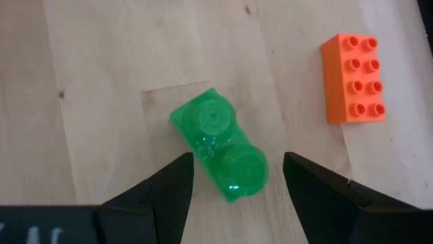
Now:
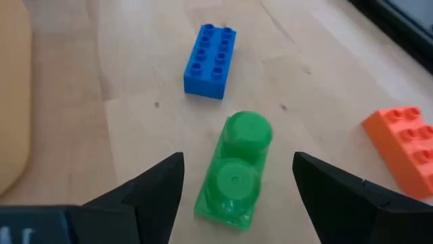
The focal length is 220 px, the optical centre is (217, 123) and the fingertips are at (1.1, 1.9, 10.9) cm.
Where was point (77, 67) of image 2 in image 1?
out of view
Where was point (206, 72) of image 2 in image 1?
out of view
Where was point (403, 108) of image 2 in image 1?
[363, 36]
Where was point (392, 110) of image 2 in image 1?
[350, 36]
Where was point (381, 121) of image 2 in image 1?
[337, 47]
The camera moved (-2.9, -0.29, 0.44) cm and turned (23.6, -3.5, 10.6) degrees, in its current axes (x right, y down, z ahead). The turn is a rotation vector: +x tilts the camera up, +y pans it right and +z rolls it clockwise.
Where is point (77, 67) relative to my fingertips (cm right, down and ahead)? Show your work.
Match in image 1: out of view, so can't triangulate
Depth ≈ 17.4 cm
Right of the camera = (x - centre x) × depth / focal length = (77 - 217) × 17.4 / 220 = -11.1 cm
Down from the camera = (y - centre y) × depth / focal length = (67 - 123) × 17.4 / 220 = -4.4 cm
From the fingertips = (right, down, depth) - fingertips = (-11.1, -4.4, 17.4) - (1.1, 1.9, 10.9) = (-12.2, -6.3, 6.5) cm
Between the fingers? no
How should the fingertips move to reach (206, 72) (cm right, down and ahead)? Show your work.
Match in image 1: out of view, so can't triangulate
Depth ≈ 16.1 cm
Right of the camera = (x - centre x) × depth / focal length = (206 - 217) × 16.1 / 220 = -0.8 cm
Down from the camera = (y - centre y) × depth / focal length = (72 - 123) × 16.1 / 220 = -3.7 cm
From the fingertips = (right, down, depth) - fingertips = (-0.8, -3.7, 16.1) - (1.1, 1.9, 10.9) = (-1.9, -5.6, 5.2) cm
Between the fingers? no
